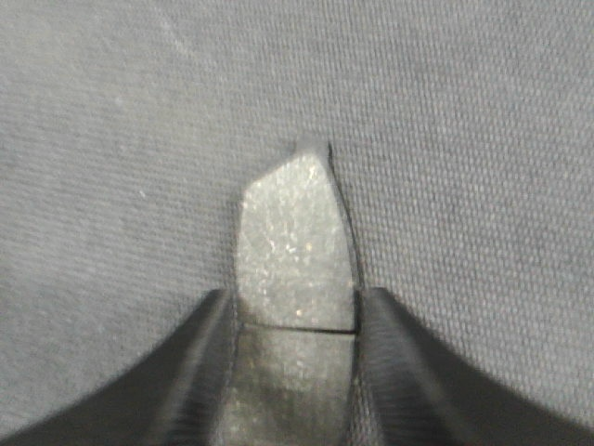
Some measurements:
Q1. What's the distance to the spot at <17, 388> from the camera position? Measure in centimeters. Format: JSON
A1. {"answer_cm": 15.7}

Q2. Next, the distance between the spot at <510, 368> and the spot at <289, 173>. Measure in centimeters. Format: JSON
A2. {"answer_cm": 8.2}

Q3. Of the spot at <510, 368> and the spot at <251, 151>, which is a longer way from the camera? Format: JSON
A3. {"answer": "spot at <251, 151>"}

Q4. Need depth of the spot at <508, 209> from the camera. Measure in centimeters. Format: JSON
A4. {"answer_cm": 13.5}

Q5. Please tell me the depth of the spot at <526, 170> as seen from the camera. Measure in centimeters. Format: JSON
A5. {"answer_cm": 13.5}

Q6. How far away does the spot at <289, 173> sit from the point where this was shot? Measure in centimeters. Format: JSON
A6. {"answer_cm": 12.5}

Q7. what depth is the spot at <392, 288> at
Measure in centimeters. Format: JSON
A7. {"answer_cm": 13.8}

